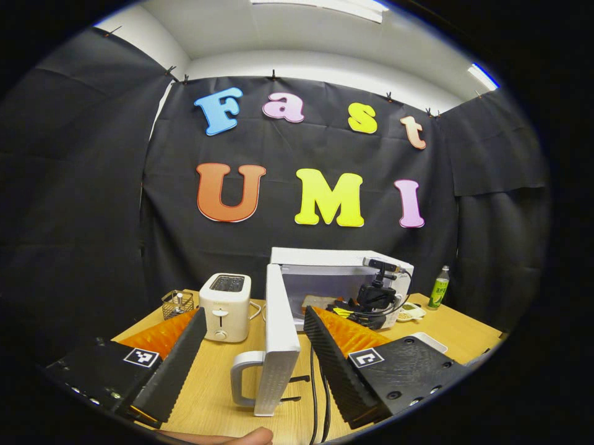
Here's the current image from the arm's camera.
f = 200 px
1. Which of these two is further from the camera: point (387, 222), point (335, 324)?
point (387, 222)
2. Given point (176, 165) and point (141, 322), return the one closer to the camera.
point (141, 322)
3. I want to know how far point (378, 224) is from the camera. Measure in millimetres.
approximately 888 millimetres
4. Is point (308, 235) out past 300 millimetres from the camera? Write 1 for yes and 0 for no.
1
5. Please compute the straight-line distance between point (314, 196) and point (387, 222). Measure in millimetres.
approximately 382 millimetres
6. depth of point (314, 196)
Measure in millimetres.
approximately 868 millimetres
